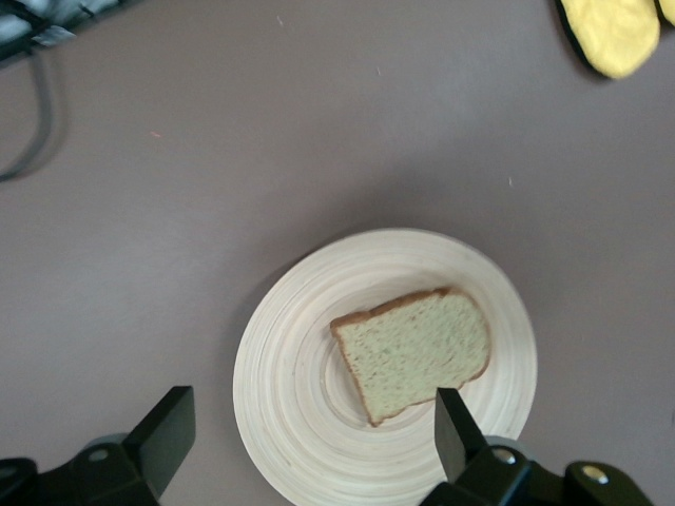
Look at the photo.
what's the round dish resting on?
It's sitting on a plain grey-brown surface.

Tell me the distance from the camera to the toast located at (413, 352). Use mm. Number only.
406

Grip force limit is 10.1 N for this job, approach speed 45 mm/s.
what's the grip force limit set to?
10.1 N

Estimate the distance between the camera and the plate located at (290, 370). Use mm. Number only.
405

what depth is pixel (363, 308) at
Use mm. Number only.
415

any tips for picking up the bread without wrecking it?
Grip it lightly by the crust edges and close slowly, since soft bread squashes and tears easily.

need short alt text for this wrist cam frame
A slice of bread on a round cream plate, seen from above with two black gripper fingers at the bottom edge.

